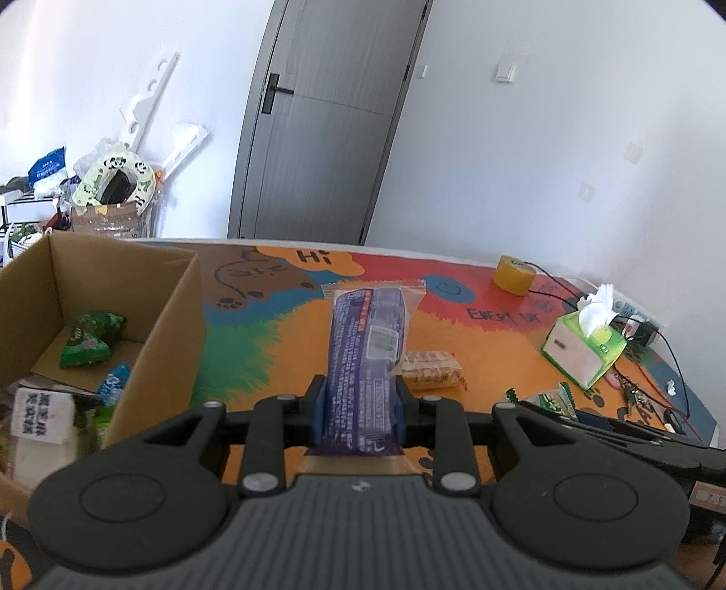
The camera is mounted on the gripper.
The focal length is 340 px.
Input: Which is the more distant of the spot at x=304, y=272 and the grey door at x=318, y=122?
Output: grey door at x=318, y=122
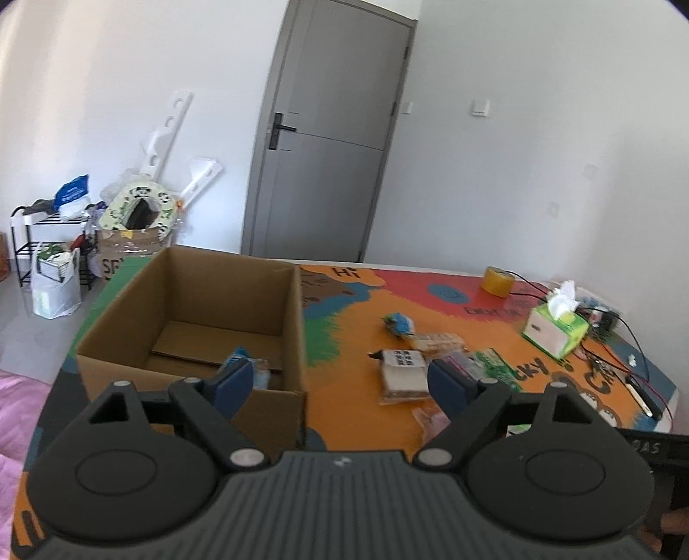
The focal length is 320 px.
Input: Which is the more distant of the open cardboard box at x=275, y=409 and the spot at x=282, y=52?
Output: spot at x=282, y=52
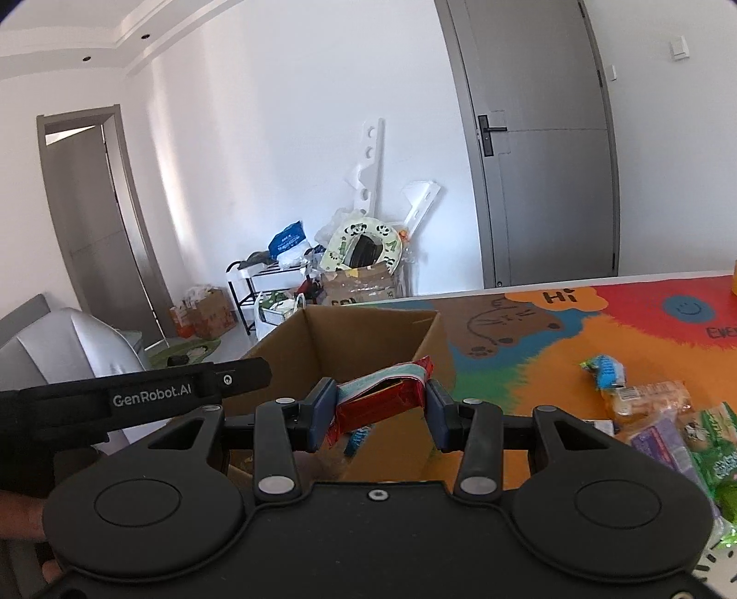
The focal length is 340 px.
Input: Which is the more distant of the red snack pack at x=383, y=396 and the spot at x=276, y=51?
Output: spot at x=276, y=51
